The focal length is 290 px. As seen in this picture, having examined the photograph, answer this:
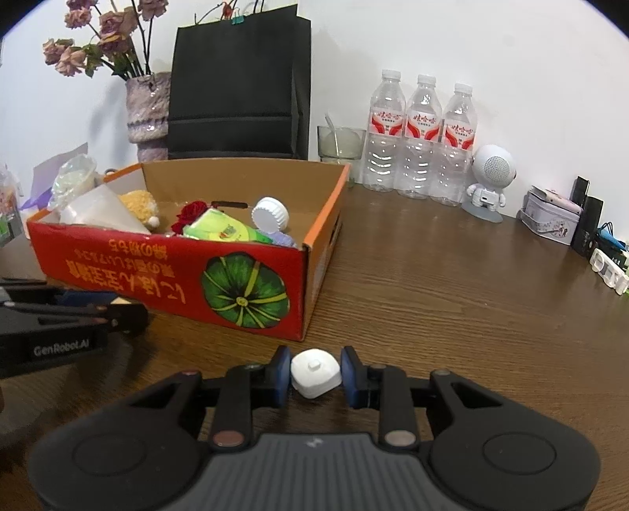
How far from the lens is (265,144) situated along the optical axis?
0.439m

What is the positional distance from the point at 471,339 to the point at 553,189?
49.3 cm

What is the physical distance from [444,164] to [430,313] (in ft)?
1.129

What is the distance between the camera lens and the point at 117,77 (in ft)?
1.680

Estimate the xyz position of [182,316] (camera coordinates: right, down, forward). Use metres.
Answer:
(-0.100, 0.025, 0.203)

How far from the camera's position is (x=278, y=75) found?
1.210 feet

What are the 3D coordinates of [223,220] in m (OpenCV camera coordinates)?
(-0.078, -0.053, 0.235)

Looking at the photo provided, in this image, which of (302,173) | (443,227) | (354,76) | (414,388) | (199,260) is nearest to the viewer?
(414,388)

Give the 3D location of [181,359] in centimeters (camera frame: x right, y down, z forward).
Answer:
(-8.8, 5.0, 17.2)

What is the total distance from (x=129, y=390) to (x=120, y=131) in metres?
0.802

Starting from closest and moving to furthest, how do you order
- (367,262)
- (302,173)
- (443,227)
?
(367,262) < (302,173) < (443,227)

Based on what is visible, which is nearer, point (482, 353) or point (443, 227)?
point (482, 353)

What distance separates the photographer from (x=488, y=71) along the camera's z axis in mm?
355

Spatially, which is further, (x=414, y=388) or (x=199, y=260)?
(x=199, y=260)

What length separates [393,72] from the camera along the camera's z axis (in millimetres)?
388

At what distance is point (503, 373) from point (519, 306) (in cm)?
10.3

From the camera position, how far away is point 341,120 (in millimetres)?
493

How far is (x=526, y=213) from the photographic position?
1.496 feet

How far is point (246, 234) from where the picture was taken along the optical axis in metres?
0.235

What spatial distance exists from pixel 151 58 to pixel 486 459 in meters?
0.845

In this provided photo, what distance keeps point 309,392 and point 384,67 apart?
539 millimetres

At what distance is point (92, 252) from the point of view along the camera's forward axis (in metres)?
0.181
